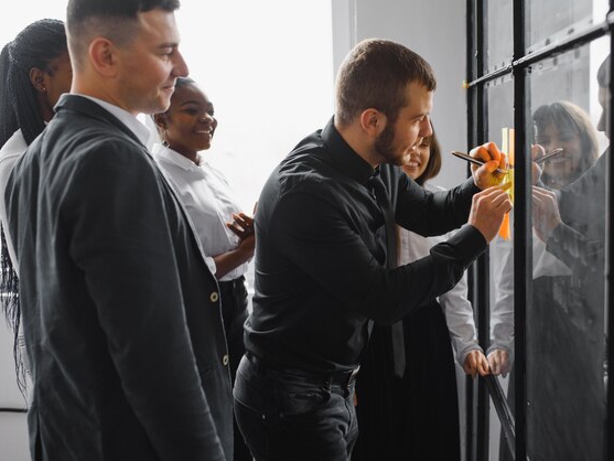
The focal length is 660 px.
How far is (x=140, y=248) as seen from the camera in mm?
776

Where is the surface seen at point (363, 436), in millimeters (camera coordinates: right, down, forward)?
(154, 563, 1798)

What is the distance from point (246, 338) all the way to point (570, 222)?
2.30 feet

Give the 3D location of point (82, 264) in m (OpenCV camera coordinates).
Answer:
(-0.27, 0.04, 0.78)

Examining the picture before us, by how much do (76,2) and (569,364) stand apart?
822 mm

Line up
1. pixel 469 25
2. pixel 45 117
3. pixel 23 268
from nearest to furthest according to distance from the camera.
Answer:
pixel 23 268, pixel 45 117, pixel 469 25

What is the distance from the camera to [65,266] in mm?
792

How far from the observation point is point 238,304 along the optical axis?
1.81m

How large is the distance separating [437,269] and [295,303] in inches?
10.9

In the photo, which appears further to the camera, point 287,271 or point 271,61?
point 271,61

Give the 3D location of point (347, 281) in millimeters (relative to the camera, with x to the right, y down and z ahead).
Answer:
(69, 86, 1107)

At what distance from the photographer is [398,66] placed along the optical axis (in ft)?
3.84

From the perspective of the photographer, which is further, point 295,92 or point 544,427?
point 295,92

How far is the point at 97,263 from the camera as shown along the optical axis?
2.52ft

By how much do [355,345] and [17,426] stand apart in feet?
5.41

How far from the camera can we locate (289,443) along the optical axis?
1.24 metres

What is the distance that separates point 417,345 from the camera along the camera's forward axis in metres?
1.80

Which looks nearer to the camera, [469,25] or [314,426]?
[314,426]

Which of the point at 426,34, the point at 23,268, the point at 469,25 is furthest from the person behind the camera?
the point at 426,34

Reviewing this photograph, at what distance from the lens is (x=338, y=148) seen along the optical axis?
1.24 meters

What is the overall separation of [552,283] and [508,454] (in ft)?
1.97

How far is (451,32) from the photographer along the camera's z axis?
211 cm

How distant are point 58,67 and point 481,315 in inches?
43.5
